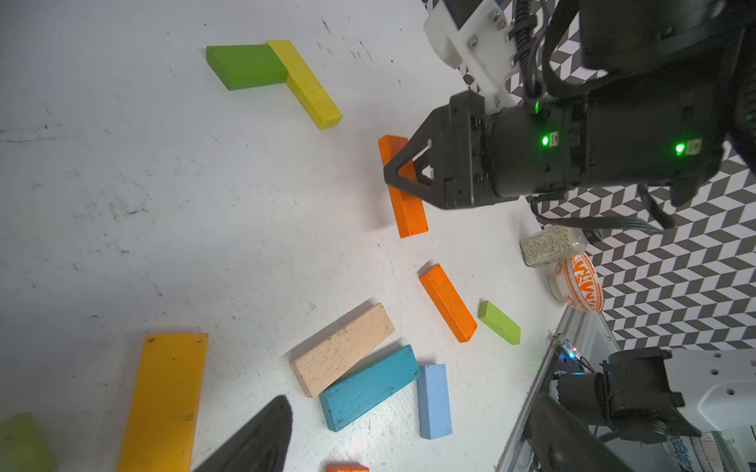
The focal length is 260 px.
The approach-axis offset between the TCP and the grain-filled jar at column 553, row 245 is 32 cm.
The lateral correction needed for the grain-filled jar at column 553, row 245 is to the right.
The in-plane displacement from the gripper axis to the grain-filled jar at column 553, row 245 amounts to 25 cm right and 10 cm down.
